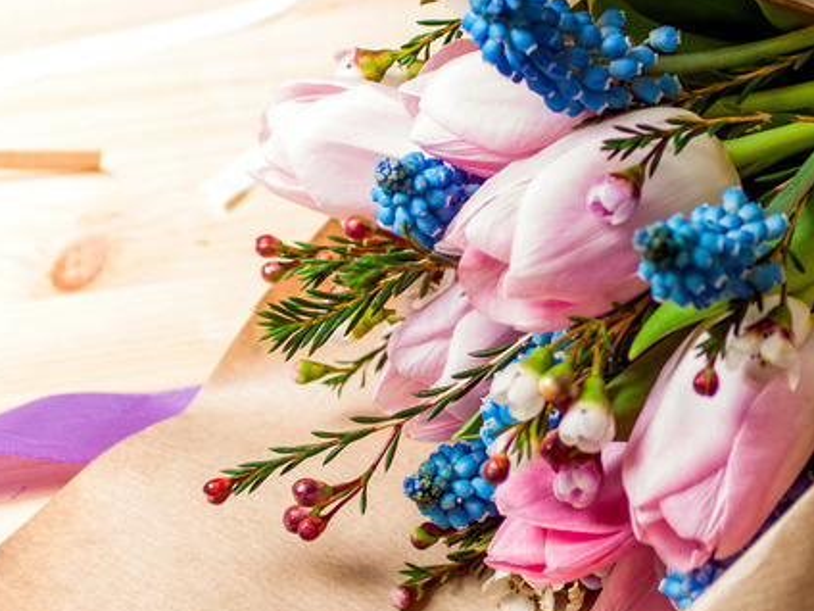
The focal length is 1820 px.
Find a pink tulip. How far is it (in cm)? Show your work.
Location: (563, 229)
Opposite edges: (463, 289), (715, 141)
Apparent size = sqrt((715 - 463)^2 + (289 - 141)^2) = 292 px
Physical size ≈ 6.1 cm
Depth = focal length * physical size / apparent size = 1820 * 6.1 / 292 = 38.0 cm
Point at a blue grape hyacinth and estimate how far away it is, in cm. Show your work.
Location: (567, 48)
Opposite edges: (469, 10), (676, 95)
Apparent size = sqrt((676 - 469)^2 + (95 - 10)^2) = 224 px
Physical size ≈ 4.7 cm
Depth = focal length * physical size / apparent size = 1820 * 4.7 / 224 = 38.2 cm
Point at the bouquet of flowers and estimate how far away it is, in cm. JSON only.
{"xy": [573, 221], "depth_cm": 37.7}
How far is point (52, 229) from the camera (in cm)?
53.8
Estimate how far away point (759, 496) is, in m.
0.381
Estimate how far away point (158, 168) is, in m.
0.555
